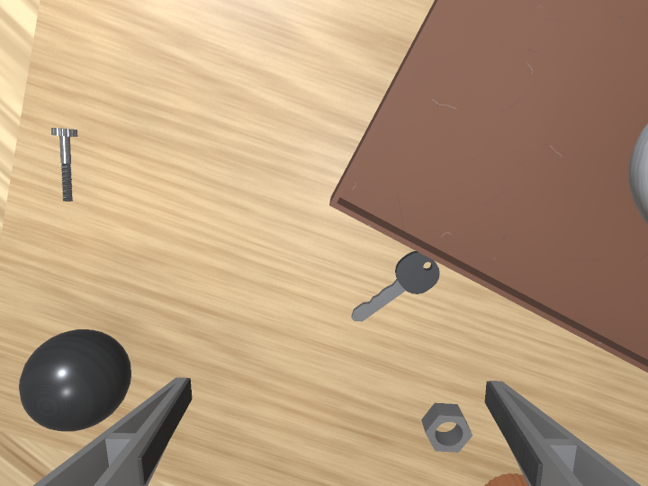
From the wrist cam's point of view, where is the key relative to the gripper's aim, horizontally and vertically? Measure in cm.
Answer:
Translate 3.1 cm to the right and 0.3 cm up.
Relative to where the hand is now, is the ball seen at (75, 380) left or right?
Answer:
From what I can see, left.
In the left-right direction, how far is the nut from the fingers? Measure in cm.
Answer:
Roughly 5.6 cm to the right for the nut.
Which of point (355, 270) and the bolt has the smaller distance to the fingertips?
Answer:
Point (355, 270), it's closer.
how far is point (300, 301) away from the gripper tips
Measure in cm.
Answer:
My estimate: 9.0 cm.
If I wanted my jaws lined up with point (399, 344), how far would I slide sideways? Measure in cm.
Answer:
3.0 cm to the right to line up with point (399, 344).
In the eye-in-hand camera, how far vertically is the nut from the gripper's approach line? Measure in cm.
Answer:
Just 7.6 cm down.
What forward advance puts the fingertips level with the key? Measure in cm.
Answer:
8.4 cm in the pointing direction.
